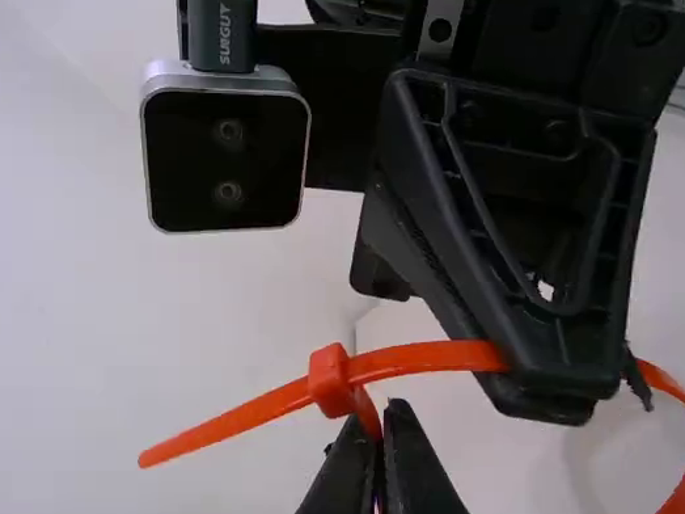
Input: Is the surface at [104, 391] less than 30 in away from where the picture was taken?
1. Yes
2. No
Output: 1
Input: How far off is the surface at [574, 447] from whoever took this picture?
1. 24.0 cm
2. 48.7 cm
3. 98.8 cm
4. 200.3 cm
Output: 2
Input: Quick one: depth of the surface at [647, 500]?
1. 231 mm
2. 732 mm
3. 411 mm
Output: 3
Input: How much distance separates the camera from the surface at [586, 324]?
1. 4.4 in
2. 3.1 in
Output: 2
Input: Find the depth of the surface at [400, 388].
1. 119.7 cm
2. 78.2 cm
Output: 2
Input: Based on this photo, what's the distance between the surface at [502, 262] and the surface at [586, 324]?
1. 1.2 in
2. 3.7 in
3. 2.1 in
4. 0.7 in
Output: 4
